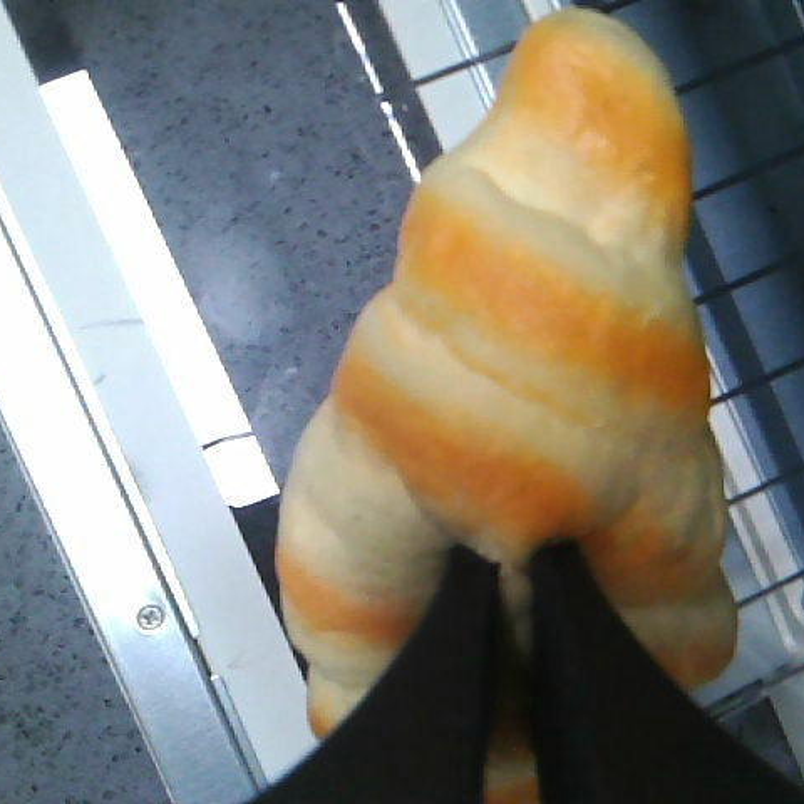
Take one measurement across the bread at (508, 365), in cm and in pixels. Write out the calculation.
Actual span ≈ 5.3 cm
Opposite edges: (334, 382), (703, 346)
Span in pixels = √((703 - 334)² + (382 - 346)²) = 371 px
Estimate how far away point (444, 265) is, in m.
0.109
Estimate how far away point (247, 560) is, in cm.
21.0
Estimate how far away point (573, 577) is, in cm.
10.2
